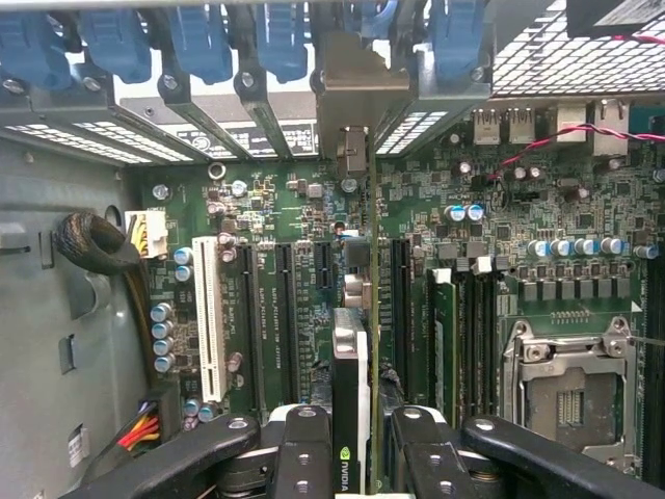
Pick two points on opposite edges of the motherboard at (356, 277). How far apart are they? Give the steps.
Physical size ~ 26.7 cm
Opposite edges: (165, 258), (646, 307)
Apparent size = sqrt((646 - 165)**2 + (307 - 258)**2) = 483 px
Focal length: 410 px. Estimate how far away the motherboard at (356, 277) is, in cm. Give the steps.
Distance = focal length * physical size / apparent size = 410 * 26.7 / 483 = 22.7 cm
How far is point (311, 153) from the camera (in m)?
0.21
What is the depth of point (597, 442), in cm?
23.0
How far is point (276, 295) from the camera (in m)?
0.22
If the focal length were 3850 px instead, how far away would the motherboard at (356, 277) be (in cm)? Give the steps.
Distance = focal length * physical size / apparent size = 3850 * 26.7 / 483 = 212.8 cm
